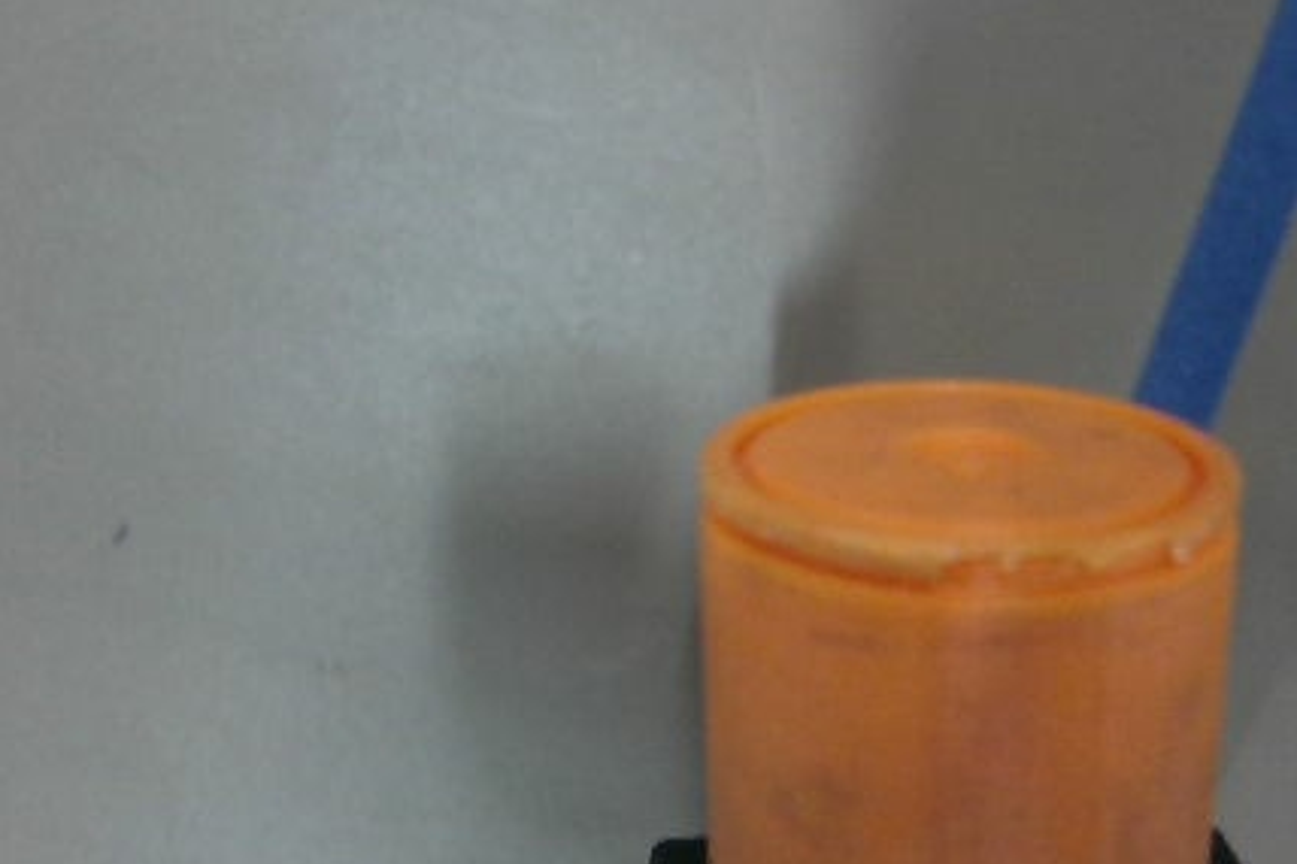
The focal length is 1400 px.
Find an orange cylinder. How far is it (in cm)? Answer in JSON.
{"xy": [968, 583], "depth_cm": 10.6}
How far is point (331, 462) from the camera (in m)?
0.16
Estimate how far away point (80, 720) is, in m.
0.16
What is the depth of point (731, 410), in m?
0.16
